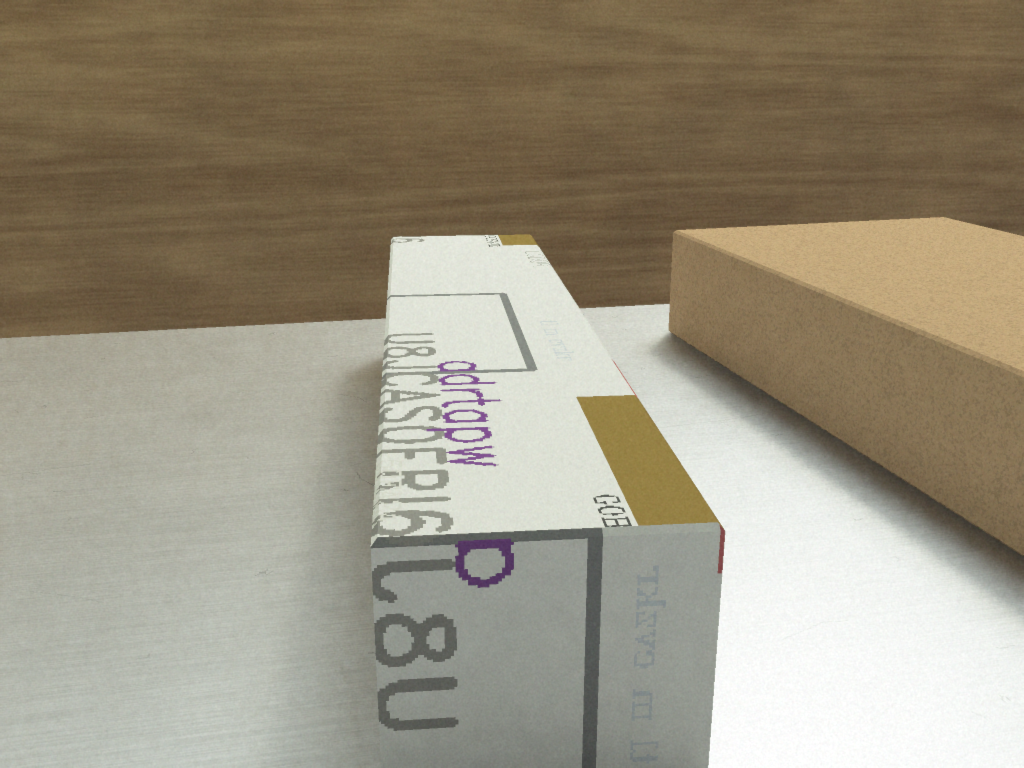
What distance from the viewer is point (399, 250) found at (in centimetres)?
28.8

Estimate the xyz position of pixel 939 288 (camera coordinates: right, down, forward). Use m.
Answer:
(0.104, -0.023, 0.252)

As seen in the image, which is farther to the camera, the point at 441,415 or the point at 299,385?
the point at 299,385

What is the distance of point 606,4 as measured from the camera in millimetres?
586

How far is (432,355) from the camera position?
0.628 ft

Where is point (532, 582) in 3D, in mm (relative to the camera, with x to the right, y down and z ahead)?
(2, 24, 124)

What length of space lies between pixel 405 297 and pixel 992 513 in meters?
0.129

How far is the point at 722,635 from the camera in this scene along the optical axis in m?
0.167

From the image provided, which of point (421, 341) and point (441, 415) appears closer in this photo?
point (441, 415)

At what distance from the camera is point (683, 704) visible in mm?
132

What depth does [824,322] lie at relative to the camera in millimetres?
250

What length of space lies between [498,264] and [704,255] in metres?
0.074

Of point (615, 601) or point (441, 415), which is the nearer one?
point (615, 601)

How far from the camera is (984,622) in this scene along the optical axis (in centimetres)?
17.1

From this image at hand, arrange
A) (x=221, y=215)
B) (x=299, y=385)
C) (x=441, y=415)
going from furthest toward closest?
1. (x=221, y=215)
2. (x=299, y=385)
3. (x=441, y=415)

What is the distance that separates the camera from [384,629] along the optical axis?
0.407 feet

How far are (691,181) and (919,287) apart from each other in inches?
15.29

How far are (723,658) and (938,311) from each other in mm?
110

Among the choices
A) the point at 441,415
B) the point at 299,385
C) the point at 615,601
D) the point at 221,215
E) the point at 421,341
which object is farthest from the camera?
the point at 221,215

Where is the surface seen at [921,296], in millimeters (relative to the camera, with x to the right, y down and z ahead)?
(96, -21, 244)

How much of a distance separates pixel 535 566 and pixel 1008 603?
0.099 meters

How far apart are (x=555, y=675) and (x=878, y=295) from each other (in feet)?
0.502

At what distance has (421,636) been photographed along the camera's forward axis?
4.92 inches
